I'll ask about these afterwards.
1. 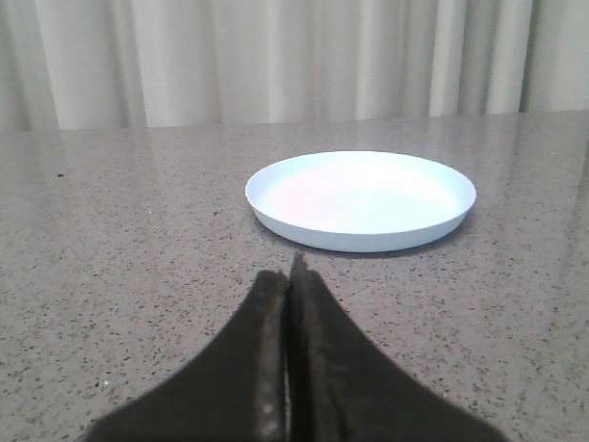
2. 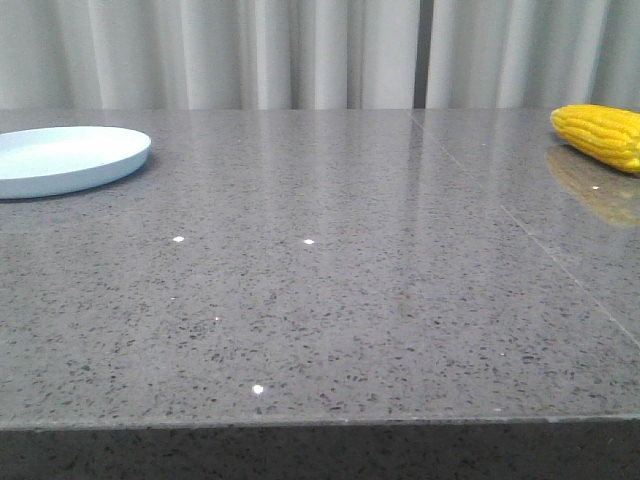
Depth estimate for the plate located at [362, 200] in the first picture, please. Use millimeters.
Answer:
413 mm
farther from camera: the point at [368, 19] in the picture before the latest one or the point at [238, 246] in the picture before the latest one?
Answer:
the point at [368, 19] in the picture before the latest one
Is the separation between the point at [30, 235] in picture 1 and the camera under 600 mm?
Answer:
yes
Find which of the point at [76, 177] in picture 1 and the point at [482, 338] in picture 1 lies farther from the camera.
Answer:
the point at [76, 177] in picture 1
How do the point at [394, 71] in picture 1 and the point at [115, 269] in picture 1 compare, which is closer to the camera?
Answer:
the point at [115, 269] in picture 1
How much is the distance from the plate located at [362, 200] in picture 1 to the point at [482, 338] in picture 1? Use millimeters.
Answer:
189 mm
